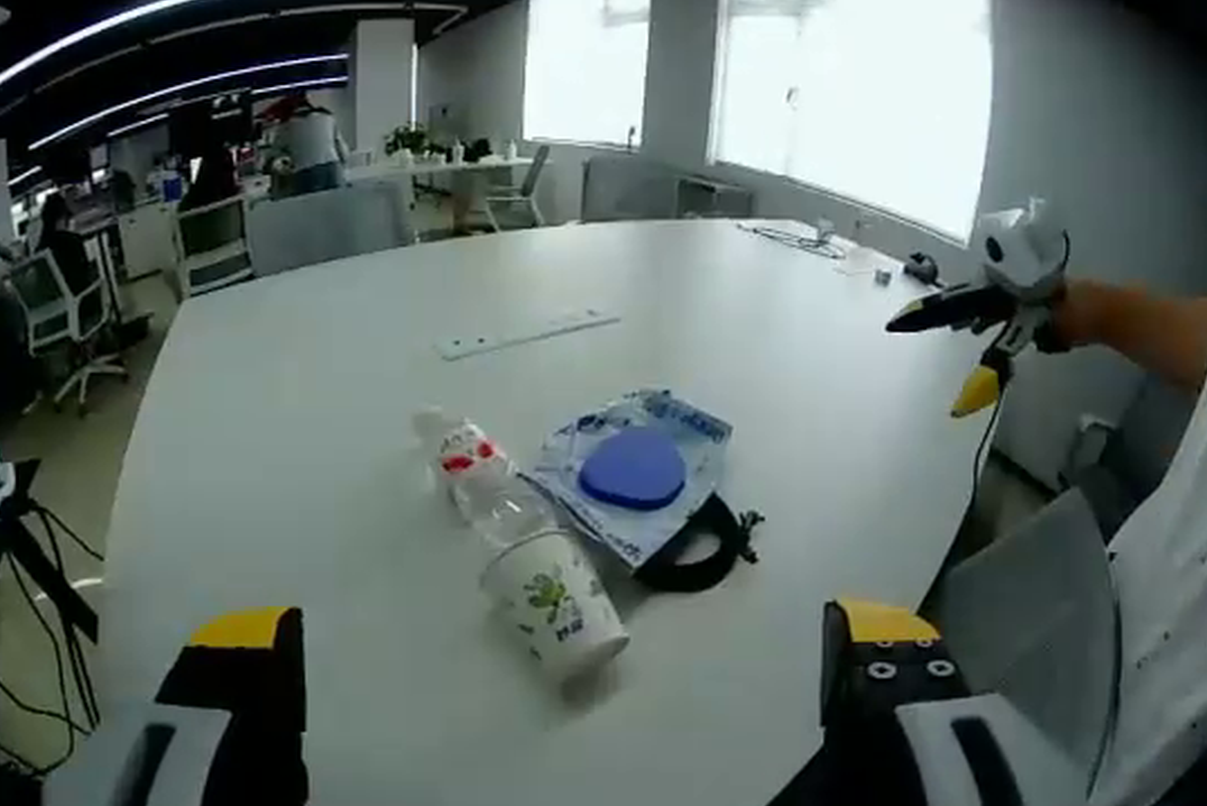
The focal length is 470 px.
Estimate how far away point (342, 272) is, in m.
0.904
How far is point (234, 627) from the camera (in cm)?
8.1
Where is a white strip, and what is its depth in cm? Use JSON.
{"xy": [292, 61], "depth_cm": 414.0}
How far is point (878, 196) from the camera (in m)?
1.911
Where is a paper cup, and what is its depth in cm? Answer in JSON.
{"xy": [546, 589], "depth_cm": 25.9}
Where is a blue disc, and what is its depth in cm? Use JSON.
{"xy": [631, 470], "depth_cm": 37.8}
